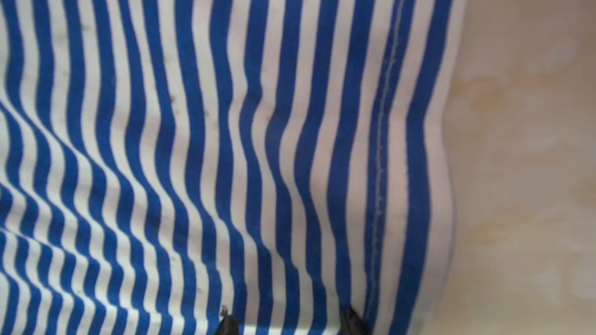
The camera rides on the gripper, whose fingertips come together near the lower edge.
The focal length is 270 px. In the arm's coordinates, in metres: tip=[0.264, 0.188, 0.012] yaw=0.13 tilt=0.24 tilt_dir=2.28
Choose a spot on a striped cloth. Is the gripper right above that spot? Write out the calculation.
Striped cloth: at (180, 149)
Going straight down, the gripper lands at: (294, 319)
Error right in the picture: about -0.038 m
Error up in the picture: about 0.058 m
Picture right, in the arm's axes = (cos(yaw), sin(yaw)) = (cos(0.13), sin(0.13)) = (0.992, 0.130)
Picture up, in the arm's axes = (-sin(yaw), cos(yaw)) = (-0.130, 0.992)
Move = error right * picture right + error up * picture up = -0.038 * (0.992, 0.130) + 0.058 * (-0.130, 0.992) = (-0.045, 0.053) m
Target = tip + move = (0.264, 0.188) + (-0.045, 0.053) = (0.219, 0.241) m
Distance to move = sqrt((-0.045)^2 + 0.053^2) = 0.070 m
Lined up (within 0.02 m)? 0.070 >= 0.02, so no
